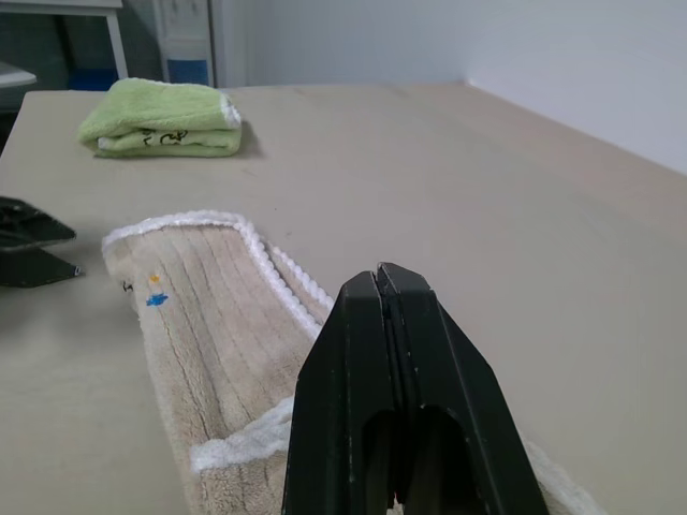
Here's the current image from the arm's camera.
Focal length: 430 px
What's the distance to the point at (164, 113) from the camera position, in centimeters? Approximately 45.4 cm
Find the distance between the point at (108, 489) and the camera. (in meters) Approximately 0.174 m
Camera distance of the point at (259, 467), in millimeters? Approximately 181 mm
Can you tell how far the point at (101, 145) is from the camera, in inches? Approximately 17.0 in
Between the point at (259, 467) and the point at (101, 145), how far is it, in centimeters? Approximately 38.5 cm
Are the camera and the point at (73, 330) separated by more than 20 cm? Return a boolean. True
